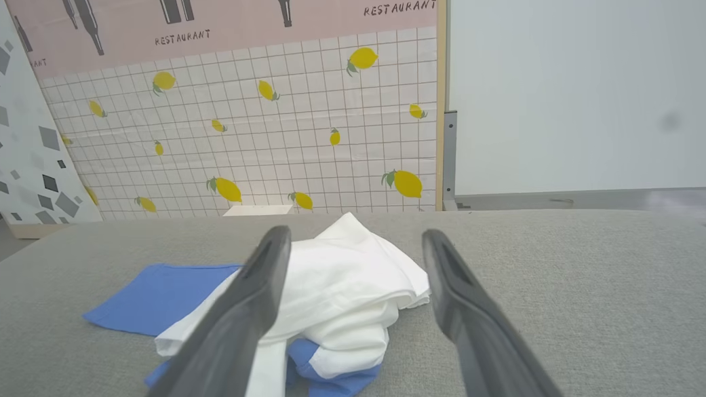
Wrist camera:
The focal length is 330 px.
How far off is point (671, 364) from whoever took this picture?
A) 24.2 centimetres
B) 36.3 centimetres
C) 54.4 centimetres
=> A)
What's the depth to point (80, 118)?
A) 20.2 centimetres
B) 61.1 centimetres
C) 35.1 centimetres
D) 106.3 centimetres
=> D)
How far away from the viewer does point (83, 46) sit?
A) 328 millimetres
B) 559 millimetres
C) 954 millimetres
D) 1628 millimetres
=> C)
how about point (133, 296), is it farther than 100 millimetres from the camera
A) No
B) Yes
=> B)
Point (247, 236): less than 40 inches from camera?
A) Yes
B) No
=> A)
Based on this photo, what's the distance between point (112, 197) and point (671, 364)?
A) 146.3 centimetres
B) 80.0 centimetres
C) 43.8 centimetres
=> A)
